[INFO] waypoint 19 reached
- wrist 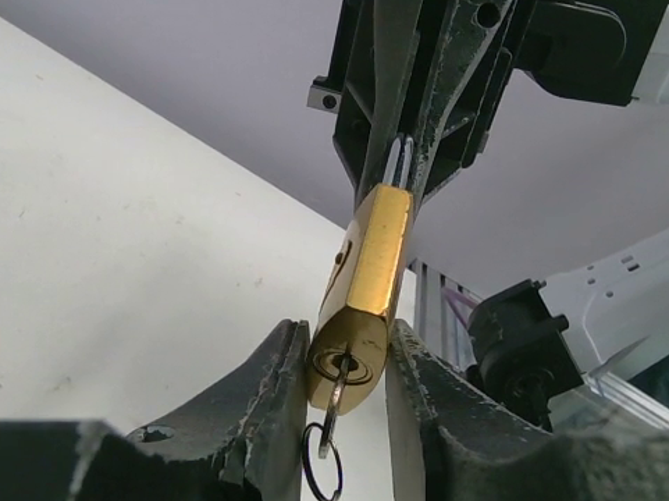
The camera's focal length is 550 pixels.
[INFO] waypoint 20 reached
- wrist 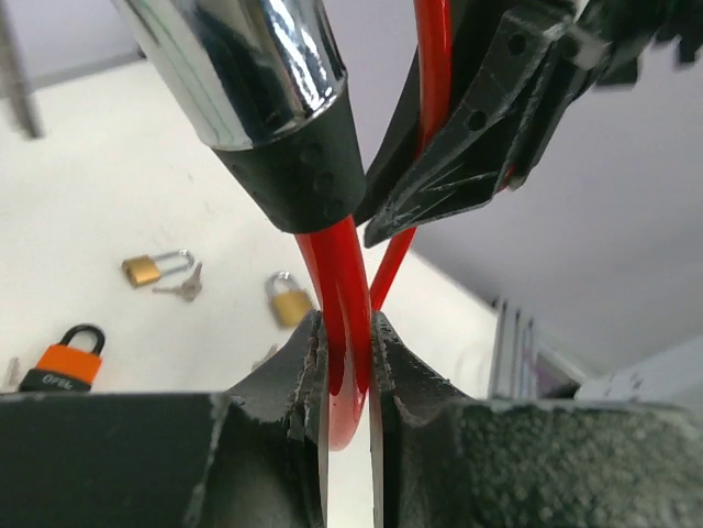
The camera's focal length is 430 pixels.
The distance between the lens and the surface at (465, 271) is 75.7 cm.
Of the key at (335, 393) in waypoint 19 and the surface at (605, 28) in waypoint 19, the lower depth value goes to the key at (335, 393) in waypoint 19.
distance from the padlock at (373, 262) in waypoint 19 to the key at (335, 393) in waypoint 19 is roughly 3.1 cm
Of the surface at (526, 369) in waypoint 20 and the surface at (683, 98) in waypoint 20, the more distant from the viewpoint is the surface at (526, 369) in waypoint 20.
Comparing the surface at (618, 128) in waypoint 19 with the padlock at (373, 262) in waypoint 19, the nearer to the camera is the padlock at (373, 262) in waypoint 19.
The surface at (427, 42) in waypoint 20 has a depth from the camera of 17.8 cm.
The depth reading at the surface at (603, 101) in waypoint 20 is 53.7 cm.
